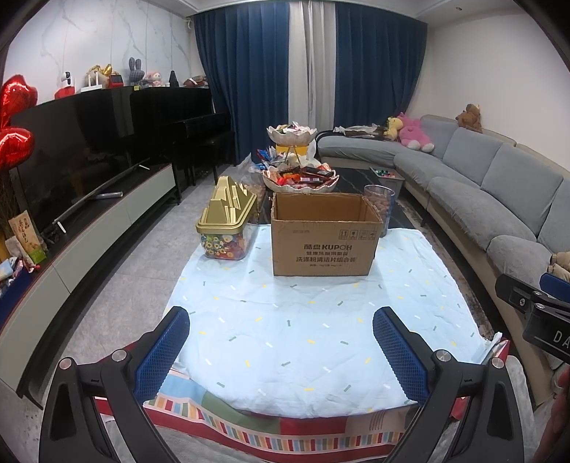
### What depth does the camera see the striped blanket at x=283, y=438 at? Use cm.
28.3 centimeters

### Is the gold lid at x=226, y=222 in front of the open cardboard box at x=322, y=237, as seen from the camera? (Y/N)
N

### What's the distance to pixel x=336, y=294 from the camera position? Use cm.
47.7 centimeters

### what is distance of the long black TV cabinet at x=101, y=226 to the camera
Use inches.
37.6 inches

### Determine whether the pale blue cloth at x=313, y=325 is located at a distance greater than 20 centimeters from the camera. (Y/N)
Y

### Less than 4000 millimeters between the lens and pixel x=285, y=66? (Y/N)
Y

